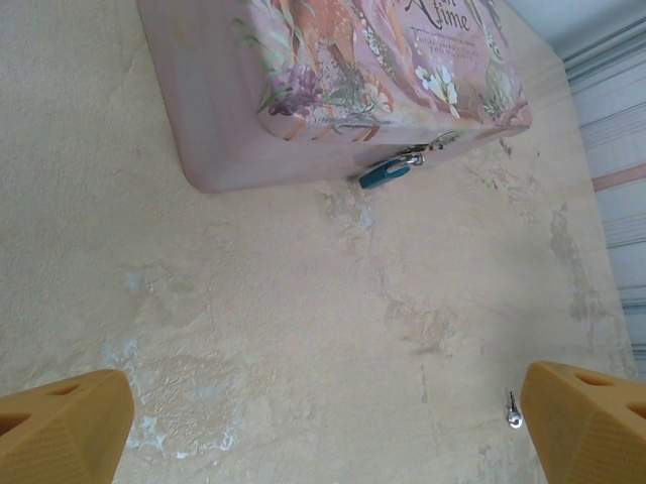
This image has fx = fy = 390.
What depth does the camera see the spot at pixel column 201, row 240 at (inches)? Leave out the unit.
8

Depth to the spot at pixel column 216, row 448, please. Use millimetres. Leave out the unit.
177

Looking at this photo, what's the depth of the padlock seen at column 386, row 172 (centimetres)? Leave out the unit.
24

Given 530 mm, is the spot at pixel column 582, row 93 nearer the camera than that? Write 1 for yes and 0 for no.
0

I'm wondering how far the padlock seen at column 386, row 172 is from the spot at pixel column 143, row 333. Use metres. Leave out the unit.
0.16

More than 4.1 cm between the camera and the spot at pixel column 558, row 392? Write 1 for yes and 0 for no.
1

